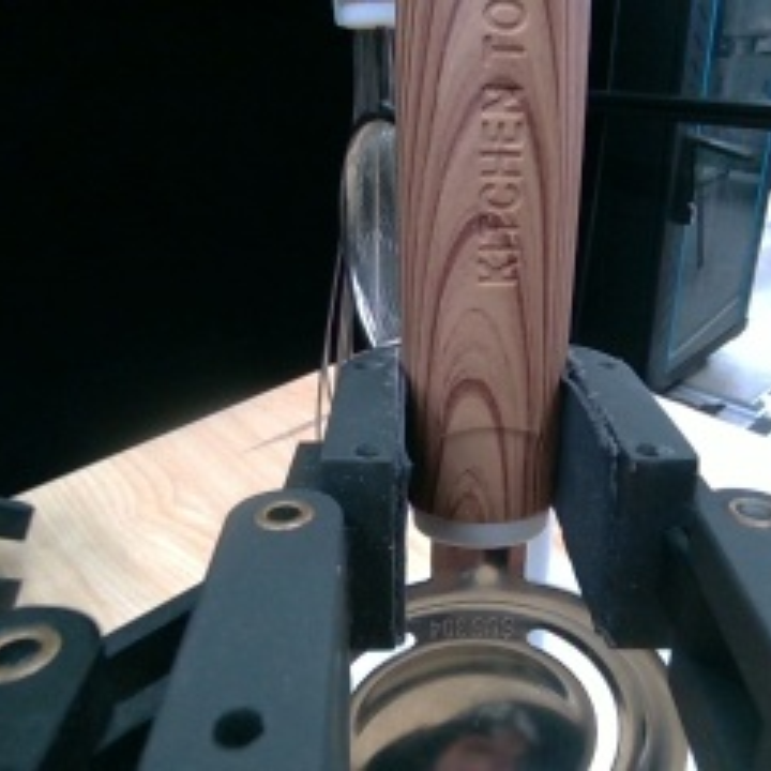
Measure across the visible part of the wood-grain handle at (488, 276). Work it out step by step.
Actual size ≈ 2.2 cm
Opposite edges: (403, 276), (573, 276)
Apparent size = 573 - 403 = 170 px
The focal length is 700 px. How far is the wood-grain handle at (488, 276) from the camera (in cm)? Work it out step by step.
Distance from the camera = focal length * actual size / apparent size = 700 * 2.2 / 170 = 9.1 cm
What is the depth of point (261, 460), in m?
0.522
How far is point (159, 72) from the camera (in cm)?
107.6
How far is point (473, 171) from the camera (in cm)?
8.3
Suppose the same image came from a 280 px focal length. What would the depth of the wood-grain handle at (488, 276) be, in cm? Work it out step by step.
Distance from the camera = focal length * actual size / apparent size = 280 * 2.2 / 170 = 3.6 cm
